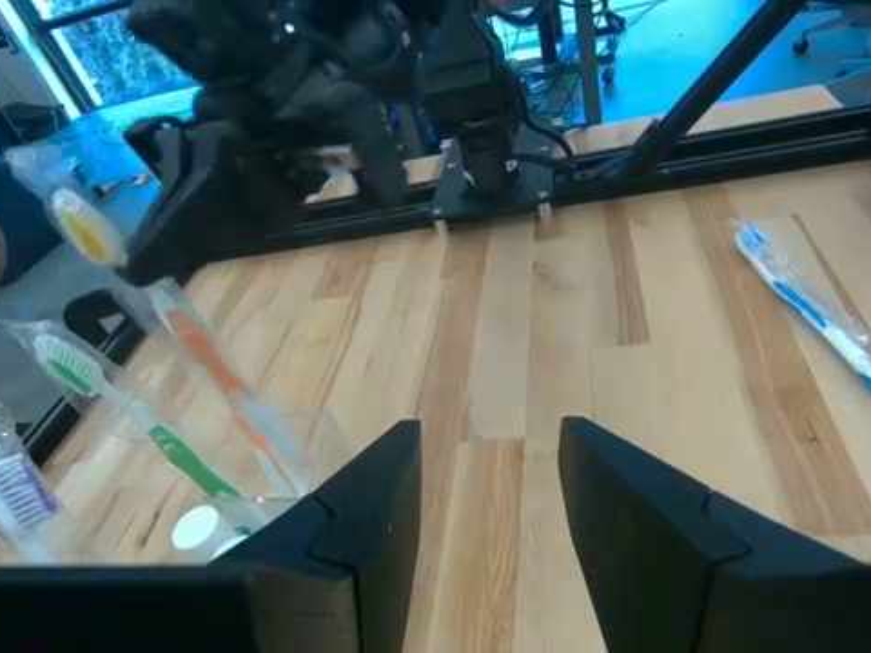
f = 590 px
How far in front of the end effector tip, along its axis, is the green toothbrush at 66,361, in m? 0.129
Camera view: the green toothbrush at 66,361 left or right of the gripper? left
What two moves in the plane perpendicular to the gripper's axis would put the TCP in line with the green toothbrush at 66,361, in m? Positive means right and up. -0.169, -0.040
